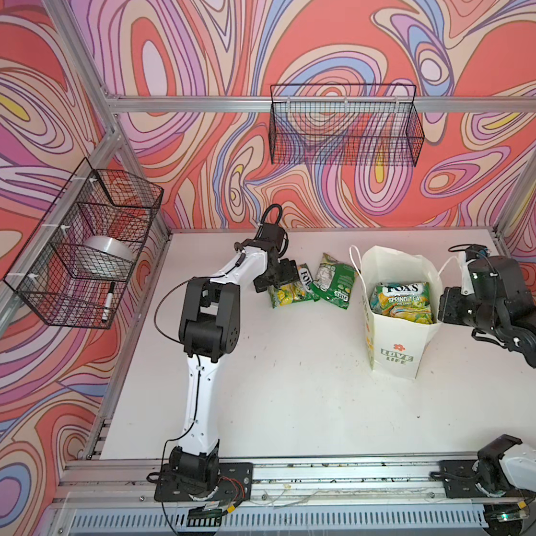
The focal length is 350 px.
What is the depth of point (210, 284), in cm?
64.0
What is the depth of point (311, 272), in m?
1.11
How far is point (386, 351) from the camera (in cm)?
80.5
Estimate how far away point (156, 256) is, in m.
1.22
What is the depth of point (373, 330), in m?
0.77
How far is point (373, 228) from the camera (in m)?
1.28
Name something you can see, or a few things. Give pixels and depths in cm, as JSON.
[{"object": "crumpled green candy bag", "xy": [334, 283], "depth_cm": 104.5}, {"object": "white cylinder in basket", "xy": [101, 250], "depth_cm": 69.9}]
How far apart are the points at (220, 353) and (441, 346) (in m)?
0.61
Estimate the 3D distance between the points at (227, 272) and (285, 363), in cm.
36.0
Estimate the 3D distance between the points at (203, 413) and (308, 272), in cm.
55.6
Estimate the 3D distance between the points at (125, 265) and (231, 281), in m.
0.26
